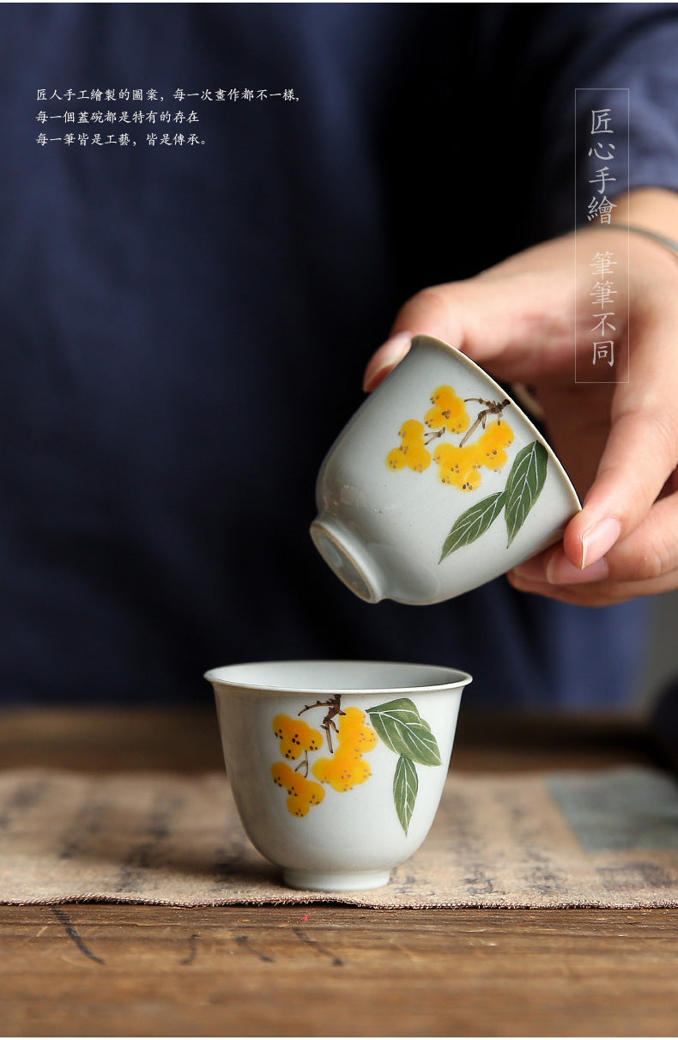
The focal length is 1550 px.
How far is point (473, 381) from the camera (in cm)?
35.4
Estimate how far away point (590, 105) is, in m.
0.50
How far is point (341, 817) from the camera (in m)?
0.36
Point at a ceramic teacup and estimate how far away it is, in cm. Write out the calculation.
Location: (438, 483)
Endpoints: (344, 581), (515, 403)
Apparent span = √((515 - 344)² + (581 - 403)²) = 247 px
Real span ≈ 5.7 cm
Depth = focal length · real span / apparent span = 1550 · 5.7 / 247 = 35.8 cm
